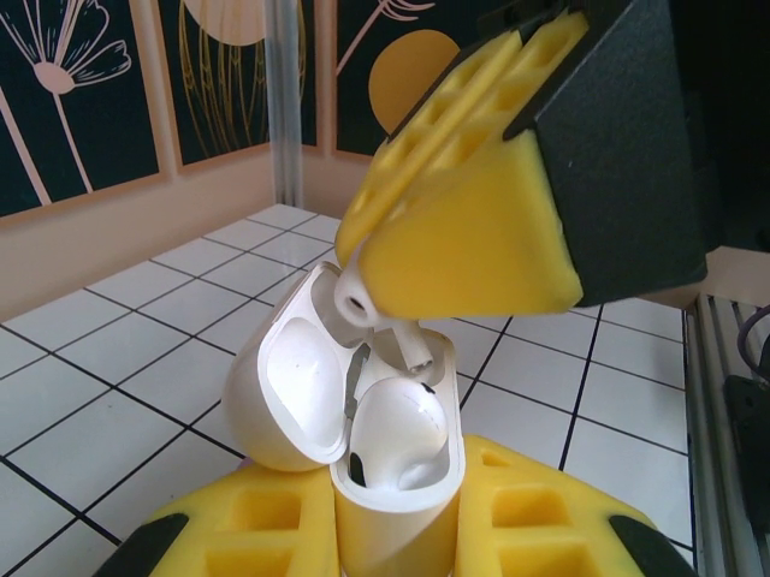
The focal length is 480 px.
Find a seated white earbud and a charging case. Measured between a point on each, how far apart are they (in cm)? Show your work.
Seated white earbud: at (400, 433), depth ≈ 7.2 cm
Charging case: at (286, 379), depth ≈ 7.4 cm
Offset across the image ≈ 1.9 cm
Depth offset = 7.4 - 7.2 = 0.2 cm
Total distance = √(offset across the image² + depth offset²) = √(1.9² + 0.2²) = 1.9 cm
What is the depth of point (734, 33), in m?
0.09
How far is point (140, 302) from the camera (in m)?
0.59
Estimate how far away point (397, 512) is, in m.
0.07
